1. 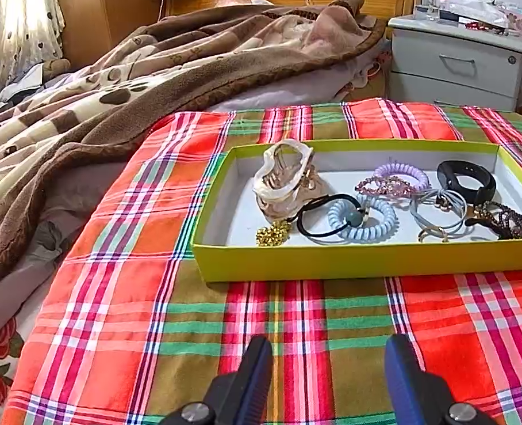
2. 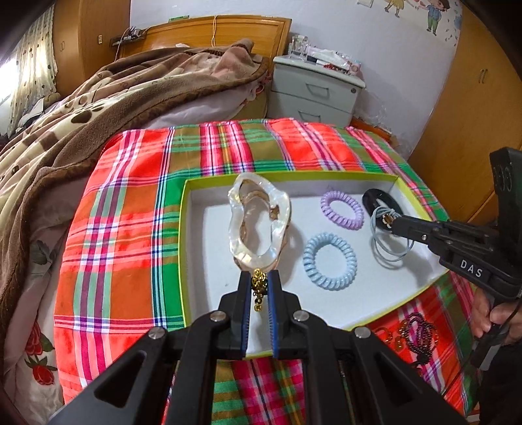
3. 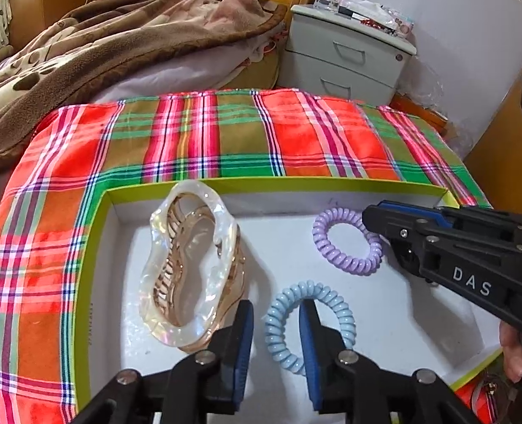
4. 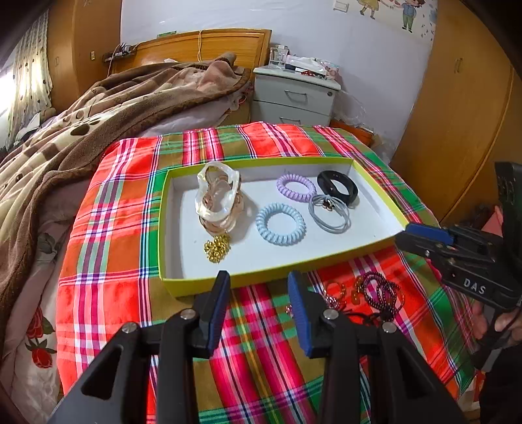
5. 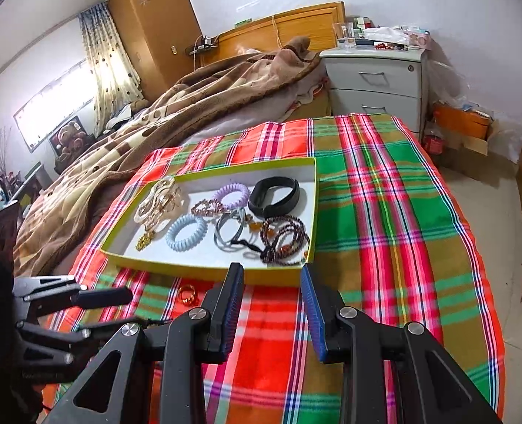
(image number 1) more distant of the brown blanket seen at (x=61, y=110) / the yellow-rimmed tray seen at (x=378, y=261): brown blanket
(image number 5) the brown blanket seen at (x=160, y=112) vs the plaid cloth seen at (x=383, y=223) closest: plaid cloth
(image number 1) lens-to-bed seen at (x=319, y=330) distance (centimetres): 20.6
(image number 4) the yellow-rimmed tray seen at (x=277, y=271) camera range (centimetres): 16.0
